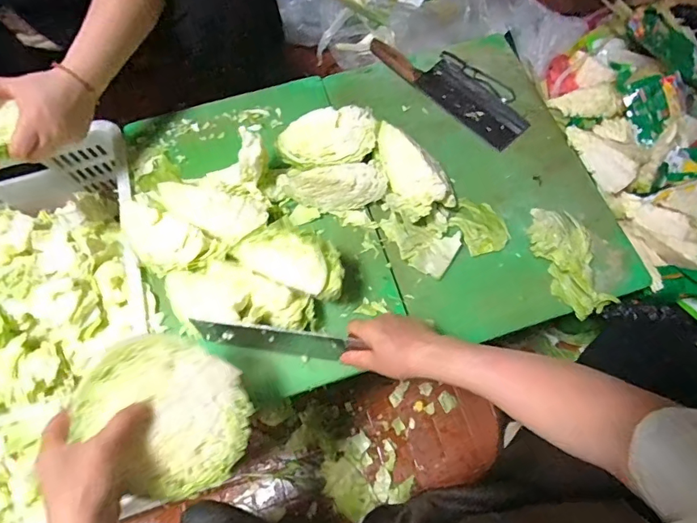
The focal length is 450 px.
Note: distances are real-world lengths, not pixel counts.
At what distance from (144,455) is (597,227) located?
0.679 meters

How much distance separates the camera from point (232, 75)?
38.38 inches

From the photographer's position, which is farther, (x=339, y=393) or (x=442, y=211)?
(x=339, y=393)

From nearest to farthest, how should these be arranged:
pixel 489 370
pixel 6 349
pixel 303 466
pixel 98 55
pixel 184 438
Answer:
pixel 489 370
pixel 184 438
pixel 98 55
pixel 6 349
pixel 303 466

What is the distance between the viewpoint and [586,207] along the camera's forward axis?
68.9 centimetres

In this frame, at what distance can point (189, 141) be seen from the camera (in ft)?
2.666

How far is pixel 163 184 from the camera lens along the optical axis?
0.671 metres

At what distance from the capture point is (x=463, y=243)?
2.228ft

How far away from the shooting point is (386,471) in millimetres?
844

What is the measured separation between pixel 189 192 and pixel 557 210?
1.841ft

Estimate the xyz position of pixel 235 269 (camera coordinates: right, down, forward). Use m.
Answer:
(-0.148, 0.010, 0.608)

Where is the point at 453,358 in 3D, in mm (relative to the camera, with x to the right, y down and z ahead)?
(108, 99, 452)

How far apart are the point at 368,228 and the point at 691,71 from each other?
67.7 cm

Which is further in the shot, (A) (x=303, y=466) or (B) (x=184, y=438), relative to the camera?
(A) (x=303, y=466)

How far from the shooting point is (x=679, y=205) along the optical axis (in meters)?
0.717

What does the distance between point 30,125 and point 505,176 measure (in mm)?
690

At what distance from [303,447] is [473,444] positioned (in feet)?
1.067

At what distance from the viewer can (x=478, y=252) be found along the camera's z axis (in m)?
0.672

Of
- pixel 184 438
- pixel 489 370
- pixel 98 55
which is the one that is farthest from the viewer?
pixel 98 55

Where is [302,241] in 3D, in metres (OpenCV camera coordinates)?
(-0.058, -0.026, 0.589)

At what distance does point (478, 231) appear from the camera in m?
0.681

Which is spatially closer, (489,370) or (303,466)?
(489,370)

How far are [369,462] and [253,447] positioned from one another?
22.6cm
